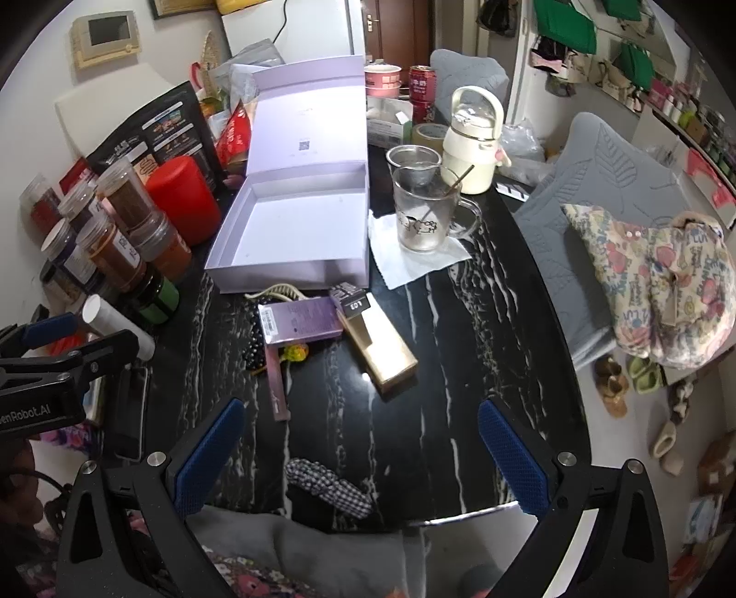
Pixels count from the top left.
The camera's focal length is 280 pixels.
Q1. which of the purple carton seen at (299, 319) and the checkered scrunchie seen at (326, 487) does the camera see from farther away
A1. The purple carton

Q2. which of the white kettle seen at (474, 137) and the gold carton seen at (379, 347) does the camera see from farther away
A2. The white kettle

Q3. which of the dark PUCO carton seen at (350, 296) and the thin maroon stick seen at (278, 384) does the camera see from farther away
A3. The thin maroon stick

Q4. which of the point at (260, 494) and the phone seen at (131, 414) does the camera see from farther away
A4. The phone seen at (131, 414)

Q5. which of the point at (428, 170) and the point at (143, 231) does the camera see from farther away
A5. The point at (428, 170)

